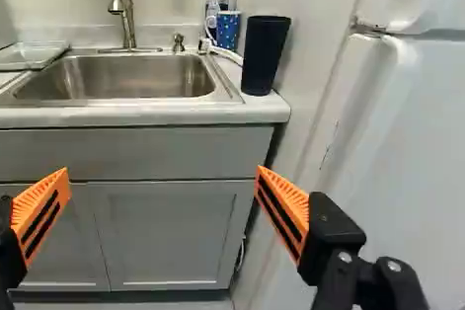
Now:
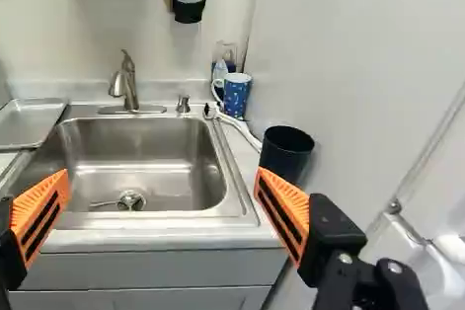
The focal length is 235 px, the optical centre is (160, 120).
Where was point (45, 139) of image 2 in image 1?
[49, 62]
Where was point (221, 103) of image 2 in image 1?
[214, 40]
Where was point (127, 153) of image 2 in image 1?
[125, 91]
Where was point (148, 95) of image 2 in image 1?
[145, 39]
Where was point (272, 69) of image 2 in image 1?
out of view
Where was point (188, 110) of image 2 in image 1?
[182, 49]
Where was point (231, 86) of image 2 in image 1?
[223, 19]
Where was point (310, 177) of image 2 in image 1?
[290, 57]
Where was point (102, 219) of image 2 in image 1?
[101, 102]
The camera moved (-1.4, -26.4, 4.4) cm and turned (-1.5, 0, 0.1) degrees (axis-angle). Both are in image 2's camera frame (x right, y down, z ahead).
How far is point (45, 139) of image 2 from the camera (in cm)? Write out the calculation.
Match in image 1: (49, 62)
Lens distortion: small
Without the rotation = (49, 62) rotated by (1.5, 0, -0.1) degrees = (48, 56)
Parallax in y = 56 - 139 = -83 px
Pixels from centre = 56 - 120 = -64 px
Depth = (focal length × move down - pixels from centre × move ahead) / parallax = (235 × (-26.4) - (-64) × 4.4) / (-83) = (-6204 - (-281.6)) / (-83) = -5922.4 / (-83) = 71.4 cm
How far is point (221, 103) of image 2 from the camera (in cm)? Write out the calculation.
Match in image 1: (214, 40)
Lens distortion: small
Without the rotation = (214, 40) rotated by (1.5, 0, -0.1) degrees = (214, 33)
Parallax in y = 33 - 103 = -70 px
Pixels from centre = 33 - 120 = -87 px
Depth = (focal length × move down - pixels from centre × move ahead) / parallax = (235 × (-26.4) - (-87) × 4.4) / (-70) = (-6204 - (-382.8)) / (-70) = -5821.2 / (-70) = 83.2 cm
